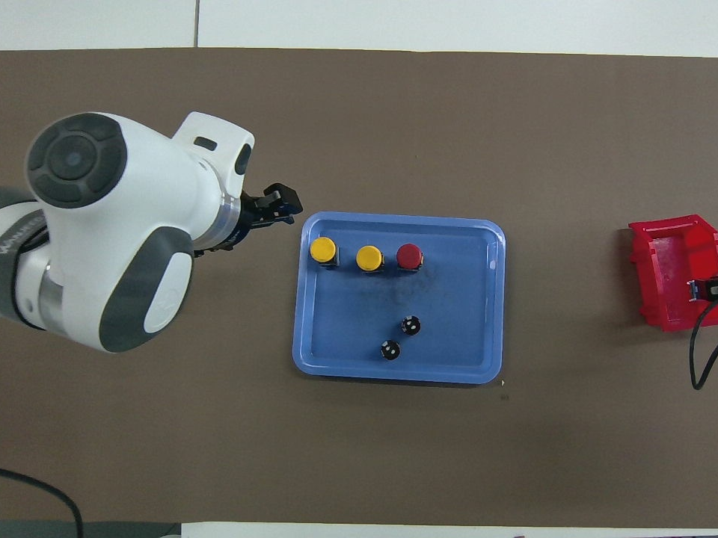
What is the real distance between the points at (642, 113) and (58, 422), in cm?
109.4
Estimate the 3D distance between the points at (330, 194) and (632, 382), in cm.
58.9
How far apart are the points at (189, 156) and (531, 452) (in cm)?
67.7
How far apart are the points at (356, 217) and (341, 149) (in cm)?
12.9
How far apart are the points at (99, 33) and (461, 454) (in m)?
0.96
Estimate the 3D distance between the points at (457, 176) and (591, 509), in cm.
58.2
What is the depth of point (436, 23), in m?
0.91
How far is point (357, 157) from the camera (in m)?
0.88
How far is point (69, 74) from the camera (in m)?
0.89
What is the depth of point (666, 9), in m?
0.92
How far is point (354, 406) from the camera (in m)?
0.84
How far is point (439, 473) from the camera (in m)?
0.82
